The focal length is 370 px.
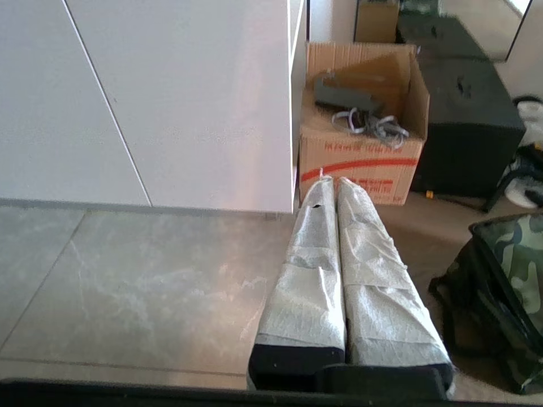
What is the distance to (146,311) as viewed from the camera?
85.7 cm

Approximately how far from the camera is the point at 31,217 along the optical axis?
1099 mm

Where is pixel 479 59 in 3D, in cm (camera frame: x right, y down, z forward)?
(66.6, -46.0, 109.6)

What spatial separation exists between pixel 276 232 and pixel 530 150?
33.29 inches

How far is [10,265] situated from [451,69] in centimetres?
135.4

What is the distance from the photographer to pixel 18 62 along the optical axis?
2.281ft

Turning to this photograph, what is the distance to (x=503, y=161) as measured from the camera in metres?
0.92

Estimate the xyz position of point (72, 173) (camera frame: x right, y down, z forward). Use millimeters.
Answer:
(-469, -71, 897)

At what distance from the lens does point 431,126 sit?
2.901ft

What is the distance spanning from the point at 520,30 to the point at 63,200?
1408 millimetres

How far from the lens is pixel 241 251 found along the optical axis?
961 millimetres

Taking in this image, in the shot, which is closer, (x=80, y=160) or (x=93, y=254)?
(x=80, y=160)

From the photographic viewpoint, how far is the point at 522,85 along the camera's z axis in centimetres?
117.5

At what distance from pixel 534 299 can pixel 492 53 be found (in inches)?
33.14

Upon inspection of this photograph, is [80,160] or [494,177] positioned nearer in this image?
[80,160]

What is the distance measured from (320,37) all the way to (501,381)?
1076 millimetres

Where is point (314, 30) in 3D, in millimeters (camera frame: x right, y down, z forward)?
(145, -566, 1174)

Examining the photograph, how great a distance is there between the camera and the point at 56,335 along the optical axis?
2.737 ft

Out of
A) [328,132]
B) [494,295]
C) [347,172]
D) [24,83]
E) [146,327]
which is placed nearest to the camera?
[494,295]

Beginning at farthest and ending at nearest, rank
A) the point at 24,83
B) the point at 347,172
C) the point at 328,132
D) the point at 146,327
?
the point at 347,172
the point at 328,132
the point at 146,327
the point at 24,83

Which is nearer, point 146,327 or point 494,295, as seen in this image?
point 494,295

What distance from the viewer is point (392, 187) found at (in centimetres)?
98.0

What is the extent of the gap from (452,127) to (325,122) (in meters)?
0.32
